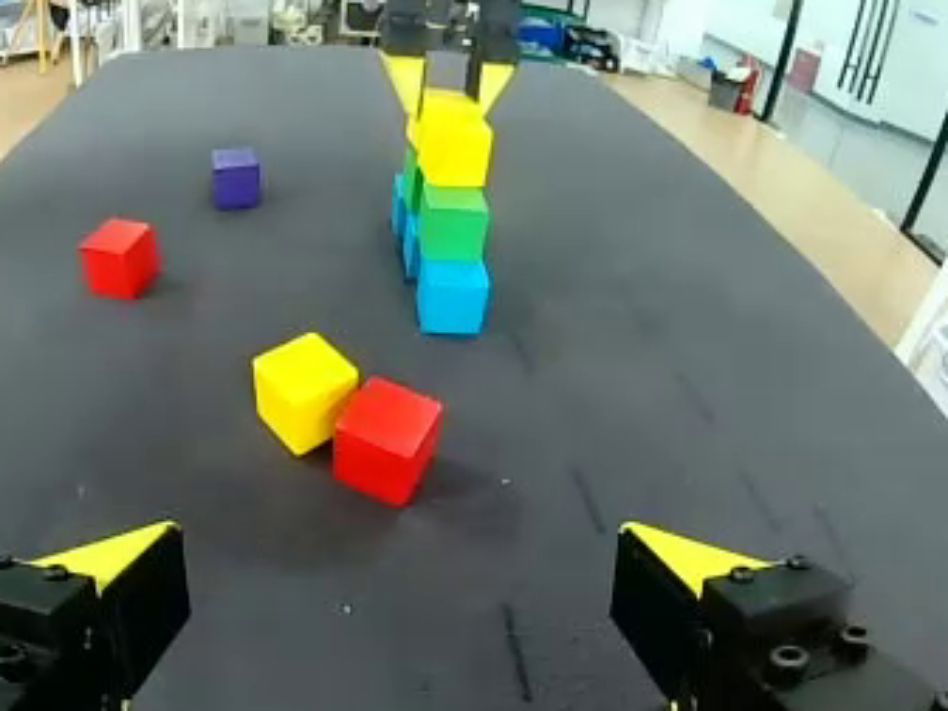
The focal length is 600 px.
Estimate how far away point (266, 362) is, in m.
0.221
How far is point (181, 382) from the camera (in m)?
0.248
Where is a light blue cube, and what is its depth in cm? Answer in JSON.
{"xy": [455, 286], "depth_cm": 28.1}
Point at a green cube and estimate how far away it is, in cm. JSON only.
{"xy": [455, 215], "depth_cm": 27.6}
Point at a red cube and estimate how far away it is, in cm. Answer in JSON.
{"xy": [387, 427], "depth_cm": 20.4}
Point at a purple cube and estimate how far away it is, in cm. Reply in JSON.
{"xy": [229, 162], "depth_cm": 35.8}
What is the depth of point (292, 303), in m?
0.302
